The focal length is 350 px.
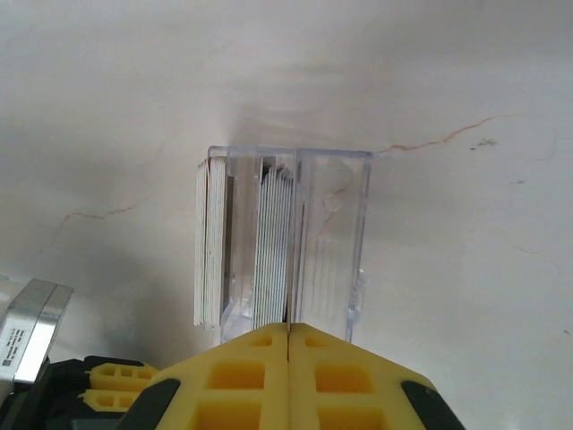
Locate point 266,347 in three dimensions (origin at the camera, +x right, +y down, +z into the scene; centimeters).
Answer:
(-0.4, 2.9, 7.7)

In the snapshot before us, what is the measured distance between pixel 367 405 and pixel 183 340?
9.02 inches

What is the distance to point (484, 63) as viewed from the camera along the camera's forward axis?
169 millimetres

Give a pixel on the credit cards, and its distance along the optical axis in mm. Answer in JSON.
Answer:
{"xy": [272, 241], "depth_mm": 120}

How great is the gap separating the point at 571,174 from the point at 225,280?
175mm

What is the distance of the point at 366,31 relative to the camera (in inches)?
7.33

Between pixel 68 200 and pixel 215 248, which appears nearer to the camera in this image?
pixel 215 248

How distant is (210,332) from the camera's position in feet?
0.819

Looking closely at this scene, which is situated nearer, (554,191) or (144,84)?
(554,191)

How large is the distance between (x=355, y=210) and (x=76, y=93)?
22.4 centimetres

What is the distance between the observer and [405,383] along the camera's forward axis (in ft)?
0.204

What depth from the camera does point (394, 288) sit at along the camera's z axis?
0.201 meters

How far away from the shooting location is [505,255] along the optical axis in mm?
178

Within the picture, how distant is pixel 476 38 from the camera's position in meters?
0.169

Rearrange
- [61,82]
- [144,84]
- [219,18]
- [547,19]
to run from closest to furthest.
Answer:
[547,19] < [219,18] < [144,84] < [61,82]

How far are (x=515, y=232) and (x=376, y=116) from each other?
0.302 ft

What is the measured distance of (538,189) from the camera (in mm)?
169

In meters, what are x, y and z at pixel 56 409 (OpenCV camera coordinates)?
(-0.125, 0.106, 0.190)
